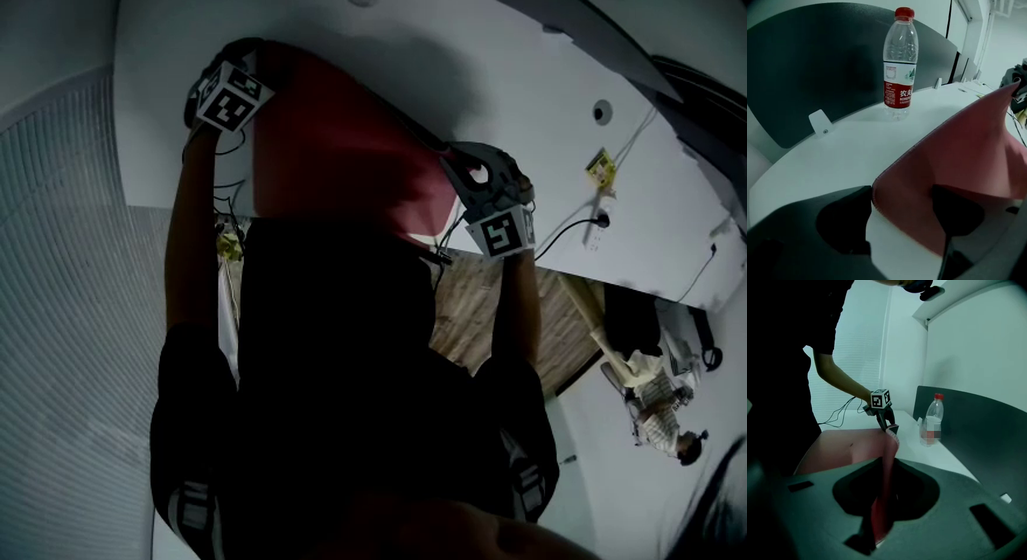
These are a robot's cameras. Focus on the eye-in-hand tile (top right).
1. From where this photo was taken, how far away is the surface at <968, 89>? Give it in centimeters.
Roughly 48.9 cm.
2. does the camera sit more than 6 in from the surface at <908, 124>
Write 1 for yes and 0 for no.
1
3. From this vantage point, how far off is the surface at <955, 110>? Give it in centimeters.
Close to 26.6 cm.
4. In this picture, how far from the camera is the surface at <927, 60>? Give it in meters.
Estimated at 0.260 m.
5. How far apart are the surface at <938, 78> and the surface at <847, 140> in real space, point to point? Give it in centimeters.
Somewhere around 50.3 cm.
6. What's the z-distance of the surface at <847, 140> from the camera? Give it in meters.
I'd say 0.189 m.
